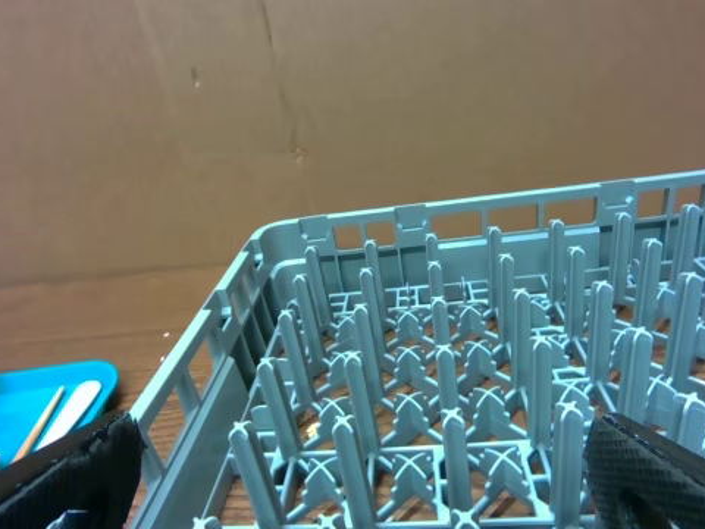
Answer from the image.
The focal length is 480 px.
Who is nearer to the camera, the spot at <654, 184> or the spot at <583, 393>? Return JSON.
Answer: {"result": "spot at <583, 393>"}
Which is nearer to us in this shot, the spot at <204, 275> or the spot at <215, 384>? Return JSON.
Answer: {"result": "spot at <215, 384>"}
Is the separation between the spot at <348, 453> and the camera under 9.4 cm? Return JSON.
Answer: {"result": false}
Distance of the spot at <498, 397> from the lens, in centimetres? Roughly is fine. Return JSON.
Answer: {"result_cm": 33}
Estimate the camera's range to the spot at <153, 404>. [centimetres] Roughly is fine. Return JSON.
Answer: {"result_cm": 25}
